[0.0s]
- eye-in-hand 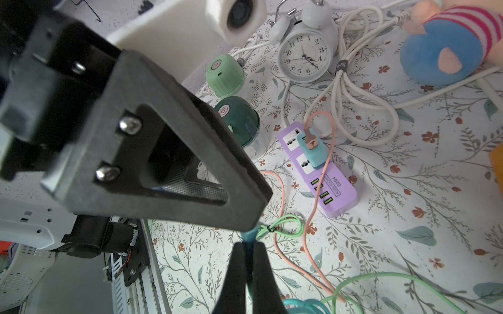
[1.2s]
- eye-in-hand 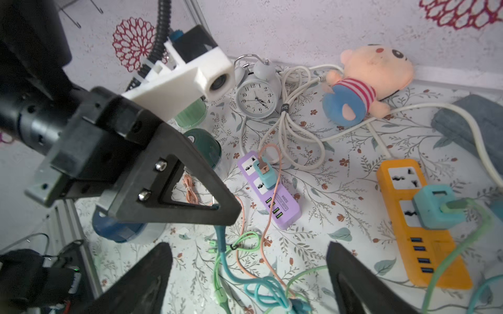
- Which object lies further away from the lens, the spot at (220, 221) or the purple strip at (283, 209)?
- The purple strip at (283, 209)
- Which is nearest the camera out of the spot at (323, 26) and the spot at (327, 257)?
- The spot at (327, 257)
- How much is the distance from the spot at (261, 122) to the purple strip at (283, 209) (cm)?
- About 23.8 centimetres
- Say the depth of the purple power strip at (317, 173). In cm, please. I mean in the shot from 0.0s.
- About 26.4 centimetres
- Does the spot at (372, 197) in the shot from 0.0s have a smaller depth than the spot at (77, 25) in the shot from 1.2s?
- Yes
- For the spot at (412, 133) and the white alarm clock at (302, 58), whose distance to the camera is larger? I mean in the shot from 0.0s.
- The white alarm clock at (302, 58)
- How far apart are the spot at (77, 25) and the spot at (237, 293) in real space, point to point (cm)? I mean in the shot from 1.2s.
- About 72.4 centimetres
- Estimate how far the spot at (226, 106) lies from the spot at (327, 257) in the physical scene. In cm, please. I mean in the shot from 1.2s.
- About 50.9 centimetres
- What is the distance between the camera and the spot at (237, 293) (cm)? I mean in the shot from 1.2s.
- About 28.7 centimetres
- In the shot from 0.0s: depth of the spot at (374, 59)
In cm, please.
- About 33.3 centimetres
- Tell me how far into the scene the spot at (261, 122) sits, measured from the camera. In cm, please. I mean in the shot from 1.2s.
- About 46.9 centimetres
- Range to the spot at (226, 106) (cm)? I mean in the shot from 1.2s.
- About 55.5 centimetres
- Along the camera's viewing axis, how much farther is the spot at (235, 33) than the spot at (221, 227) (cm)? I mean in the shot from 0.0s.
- About 3.7 centimetres
